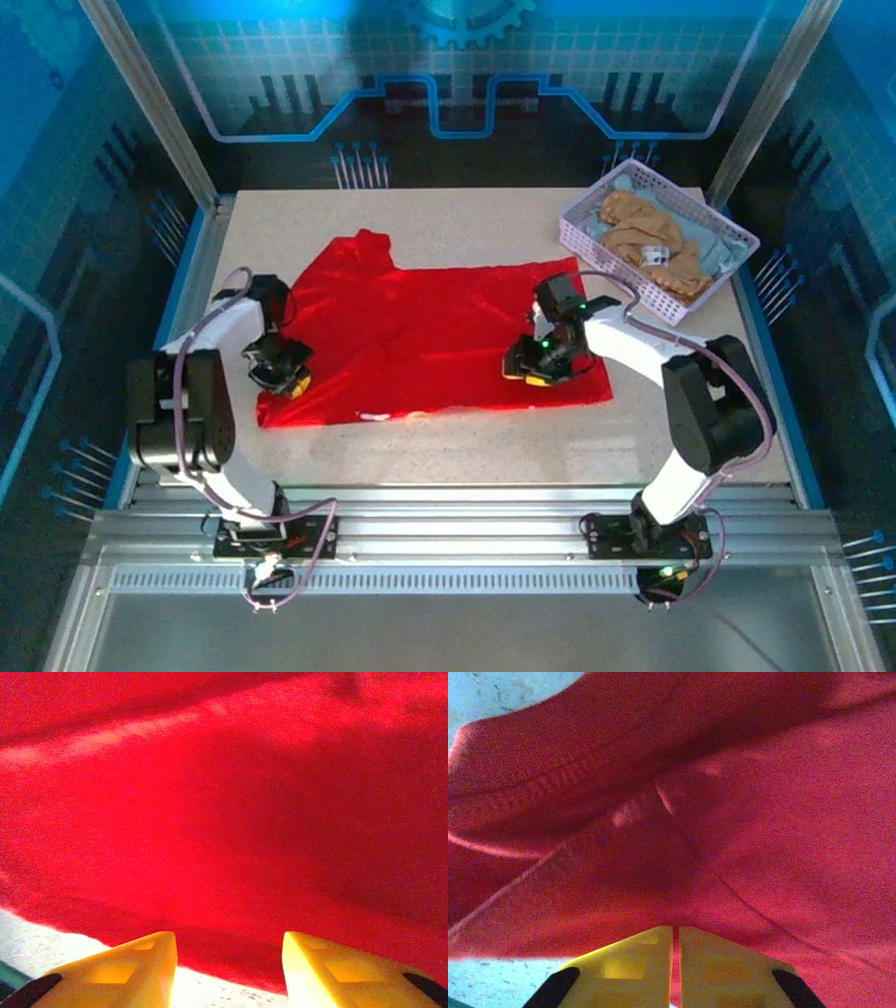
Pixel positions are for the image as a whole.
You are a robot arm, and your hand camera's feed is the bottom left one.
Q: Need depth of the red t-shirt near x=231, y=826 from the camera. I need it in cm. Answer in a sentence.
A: The depth of the red t-shirt near x=231, y=826 is 11.3 centimeters.
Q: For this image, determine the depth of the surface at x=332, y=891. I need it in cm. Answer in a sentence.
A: From the lens, the surface at x=332, y=891 is about 10.7 centimeters away.
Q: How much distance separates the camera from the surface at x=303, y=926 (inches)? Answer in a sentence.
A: The range from the camera to the surface at x=303, y=926 is 4.7 inches.
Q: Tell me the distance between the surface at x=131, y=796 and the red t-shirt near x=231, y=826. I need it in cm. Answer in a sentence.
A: Measured point to point, the surface at x=131, y=796 and the red t-shirt near x=231, y=826 are 5.4 centimeters apart.
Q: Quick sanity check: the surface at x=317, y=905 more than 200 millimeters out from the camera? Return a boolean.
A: False
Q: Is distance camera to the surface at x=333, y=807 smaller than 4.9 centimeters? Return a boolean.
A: False
